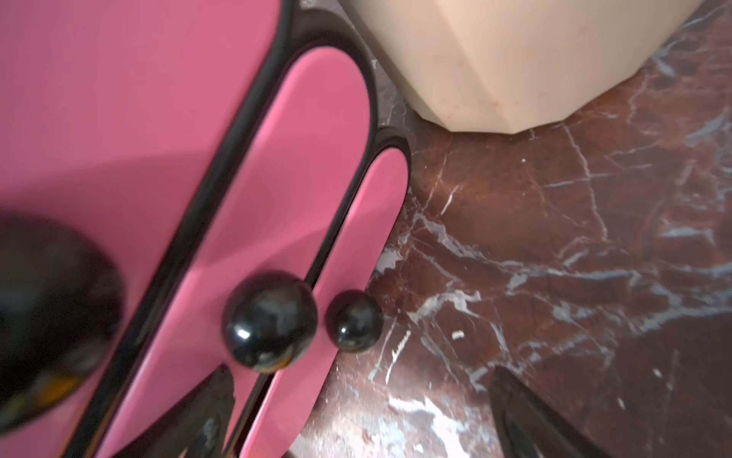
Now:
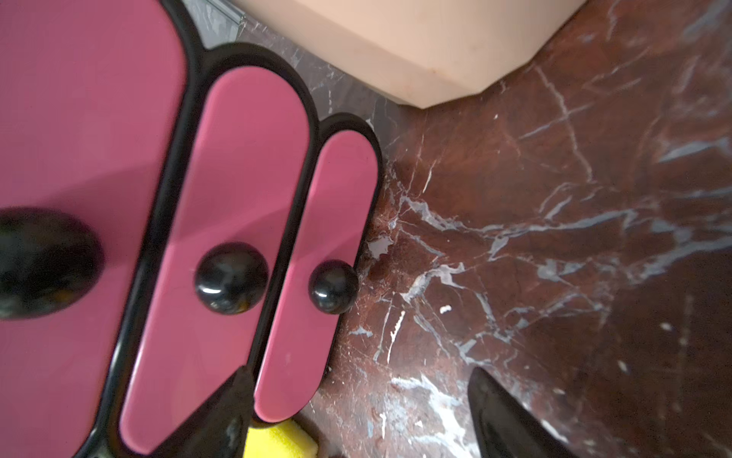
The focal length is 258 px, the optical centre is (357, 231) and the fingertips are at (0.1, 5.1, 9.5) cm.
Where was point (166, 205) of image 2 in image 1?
[202, 215]
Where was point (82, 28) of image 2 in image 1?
out of view
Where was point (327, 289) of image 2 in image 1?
[351, 324]
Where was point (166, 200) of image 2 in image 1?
[204, 207]
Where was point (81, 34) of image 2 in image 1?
out of view
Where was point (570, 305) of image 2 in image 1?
[580, 346]
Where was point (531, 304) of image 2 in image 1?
[544, 340]
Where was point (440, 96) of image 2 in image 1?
[477, 126]
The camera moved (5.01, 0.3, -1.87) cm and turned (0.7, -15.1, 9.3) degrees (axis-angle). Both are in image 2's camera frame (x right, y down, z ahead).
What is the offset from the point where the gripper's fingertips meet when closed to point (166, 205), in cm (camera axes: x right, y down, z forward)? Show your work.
In image 1: (202, 215)
Lens distortion: small
With the camera's turn undone = (202, 215) rotated by (-0.7, 15.1, -9.3) degrees = (283, 237)
Parallax in x = 283 - 166 = 117 px
Pixels from centre = 283 - 357 = -74 px
Depth = (focal length × move right - pixels from centre × move ahead) / parallax = (258 × 5.01 - (-74) × (-1.87)) / 117 = (1292.58 - 138.38) / 117 = 1154.2 / 117 = 9.9 cm
Right of the camera = (x - centre x) × depth / focal length = (166 - 357) × 9.9 / 258 = -7.3 cm
Down from the camera = (y - centre y) × depth / focal length = (205 - 231) × 9.9 / 258 = -1.0 cm
From the fingertips = (right, down, depth) - fingertips = (-7.3, -1.0, 9.9) - (0.1, 5.1, 9.5) = (-7.4, -6.1, 0.4) cm
Would the fingertips close on that exact spot? no
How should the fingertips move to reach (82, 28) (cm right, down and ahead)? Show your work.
In image 1: out of view, so can't triangulate
Depth ≈ 8.0 cm
Right of the camera ≈ -8.6 cm
Down from the camera ≈ -5.8 cm
From the fingertips = (right, down, depth) - fingertips = (-8.6, -5.8, 8.0) - (0.1, 5.1, 9.5) = (-8.7, -10.9, -1.5) cm
Would the fingertips close on that exact spot? no
